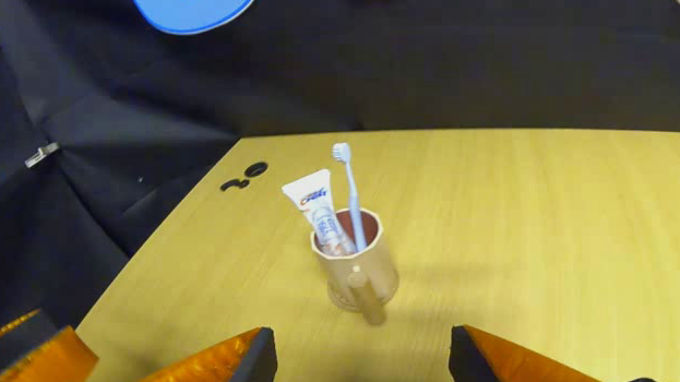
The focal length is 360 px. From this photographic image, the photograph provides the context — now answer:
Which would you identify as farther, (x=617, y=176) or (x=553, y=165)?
(x=553, y=165)

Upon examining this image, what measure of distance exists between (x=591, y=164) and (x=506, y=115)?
18.6 cm

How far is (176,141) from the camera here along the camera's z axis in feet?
2.704

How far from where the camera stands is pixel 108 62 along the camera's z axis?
0.643 m

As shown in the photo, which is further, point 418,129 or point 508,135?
point 418,129

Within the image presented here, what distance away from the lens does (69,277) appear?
0.721m

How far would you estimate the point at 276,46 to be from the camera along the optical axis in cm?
56.1

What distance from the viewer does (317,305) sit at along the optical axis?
422 millimetres

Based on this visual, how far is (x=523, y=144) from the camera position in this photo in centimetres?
55.3

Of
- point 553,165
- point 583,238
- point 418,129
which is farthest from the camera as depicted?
point 418,129

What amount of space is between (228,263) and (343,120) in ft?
1.253

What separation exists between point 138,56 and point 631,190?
37.84 inches

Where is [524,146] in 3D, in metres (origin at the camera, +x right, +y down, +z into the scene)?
(0.321, -0.086, 0.547)

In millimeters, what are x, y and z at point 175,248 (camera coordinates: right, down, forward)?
(-310, 123, 602)

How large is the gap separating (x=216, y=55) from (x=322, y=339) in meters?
0.578

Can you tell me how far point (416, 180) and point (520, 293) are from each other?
279 mm

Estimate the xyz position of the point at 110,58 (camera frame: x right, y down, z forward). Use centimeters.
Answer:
(-53.6, -34.2, 63.1)

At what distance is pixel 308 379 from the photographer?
33.7 cm

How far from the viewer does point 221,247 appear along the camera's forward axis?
56.9cm

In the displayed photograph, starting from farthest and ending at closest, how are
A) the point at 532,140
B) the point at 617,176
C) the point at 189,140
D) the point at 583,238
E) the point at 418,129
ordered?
the point at 189,140 > the point at 418,129 > the point at 532,140 > the point at 617,176 > the point at 583,238

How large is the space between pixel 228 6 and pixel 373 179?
0.423 m

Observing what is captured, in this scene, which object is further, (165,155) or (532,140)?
(165,155)

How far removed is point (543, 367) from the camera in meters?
0.092
